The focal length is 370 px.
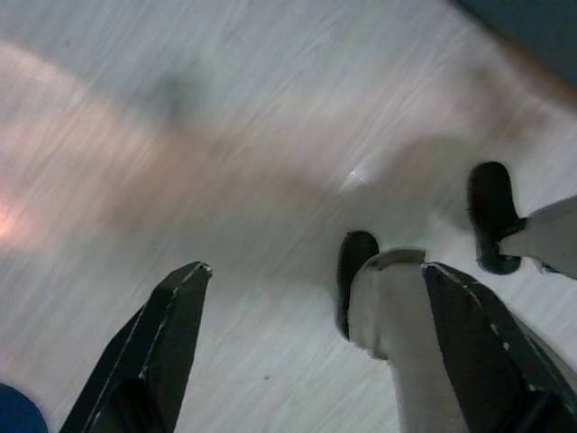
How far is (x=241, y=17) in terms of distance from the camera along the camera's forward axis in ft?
1.904

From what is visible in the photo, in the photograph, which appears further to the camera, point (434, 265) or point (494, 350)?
point (434, 265)

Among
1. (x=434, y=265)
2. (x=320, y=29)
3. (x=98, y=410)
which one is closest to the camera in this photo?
(x=98, y=410)

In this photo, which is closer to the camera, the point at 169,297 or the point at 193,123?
the point at 169,297

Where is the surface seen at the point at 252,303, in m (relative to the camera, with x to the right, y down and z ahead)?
(-0.065, 0.147, 0.615)

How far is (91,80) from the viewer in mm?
590

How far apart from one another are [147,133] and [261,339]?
390 millimetres

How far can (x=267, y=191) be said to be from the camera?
596mm

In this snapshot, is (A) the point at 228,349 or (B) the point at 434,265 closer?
(B) the point at 434,265

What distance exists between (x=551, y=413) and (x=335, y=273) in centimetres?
54.8

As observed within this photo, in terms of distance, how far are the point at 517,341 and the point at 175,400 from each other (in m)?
0.074

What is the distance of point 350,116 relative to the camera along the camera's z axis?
23.09 inches

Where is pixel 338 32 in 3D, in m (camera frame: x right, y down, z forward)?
(0.074, -0.289, 0.580)

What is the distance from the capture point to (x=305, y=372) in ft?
2.061

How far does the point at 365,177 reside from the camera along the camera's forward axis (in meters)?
0.598

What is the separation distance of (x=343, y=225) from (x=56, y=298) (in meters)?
0.501

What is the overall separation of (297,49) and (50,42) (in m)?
0.398

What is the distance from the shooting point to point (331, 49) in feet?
1.908

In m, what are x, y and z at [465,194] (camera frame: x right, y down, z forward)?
(0.288, -0.035, 0.607)

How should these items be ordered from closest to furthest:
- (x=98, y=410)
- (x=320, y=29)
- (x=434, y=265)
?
1. (x=98, y=410)
2. (x=434, y=265)
3. (x=320, y=29)

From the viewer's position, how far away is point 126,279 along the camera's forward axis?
0.613 meters

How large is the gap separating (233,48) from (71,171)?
1.089 feet

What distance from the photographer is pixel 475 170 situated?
60.5 centimetres
